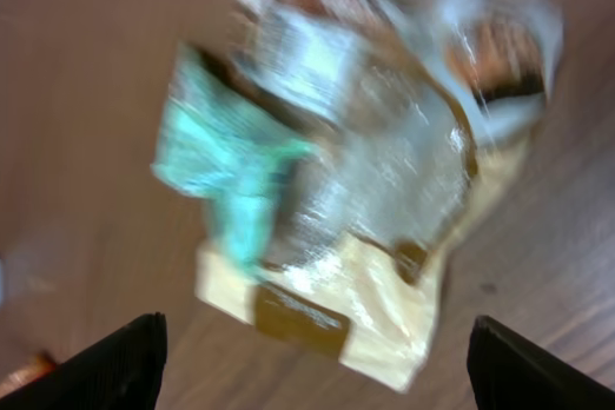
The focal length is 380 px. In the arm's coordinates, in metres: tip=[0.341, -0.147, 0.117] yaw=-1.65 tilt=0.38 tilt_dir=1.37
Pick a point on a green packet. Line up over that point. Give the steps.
Green packet: at (229, 151)
Spot straight below the gripper: (398, 191)
Gap right in the image ≈ -0.092 m
Gap up in the image ≈ 0.013 m
Image right, in the arm's axes = (cos(yaw), sin(yaw)) = (cos(-1.65), sin(-1.65)) = (-0.079, -0.997)
Image up, in the arm's axes = (-sin(yaw), cos(yaw)) = (0.997, -0.079)
Move = gap right × image right + gap up × image up = -0.092 × (-0.079, -0.997) + 0.013 × (0.997, -0.079) = (0.020, 0.091) m
Target = tip + move = (0.341, -0.147) + (0.020, 0.091) = (0.361, -0.056) m
Length of the move = √(0.020² + 0.091²) = 0.093 m
Lined up to begin with (within 0.02 m)? 0.093 ≥ 0.02, so no
